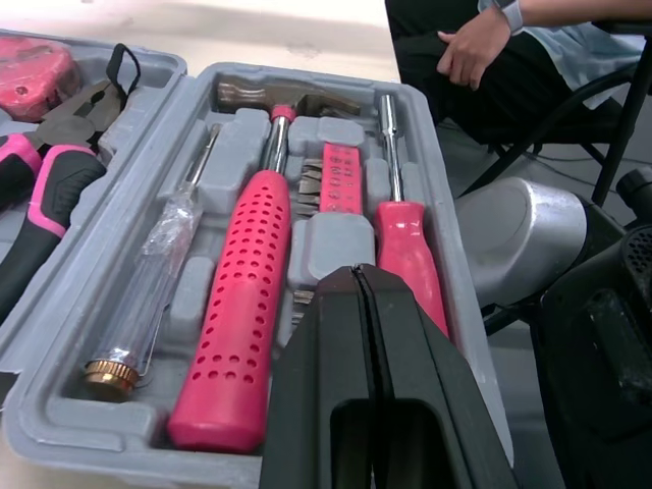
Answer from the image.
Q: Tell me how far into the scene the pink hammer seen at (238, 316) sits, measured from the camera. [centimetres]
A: Around 11.5 cm.
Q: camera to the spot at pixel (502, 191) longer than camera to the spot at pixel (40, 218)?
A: yes
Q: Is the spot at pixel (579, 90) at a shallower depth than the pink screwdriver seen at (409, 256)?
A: no
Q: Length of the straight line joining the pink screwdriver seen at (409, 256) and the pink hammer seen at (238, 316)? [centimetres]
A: It's about 5.9 cm.
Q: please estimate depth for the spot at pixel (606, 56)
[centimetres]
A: The camera is 84.8 cm from the spot at pixel (606, 56).
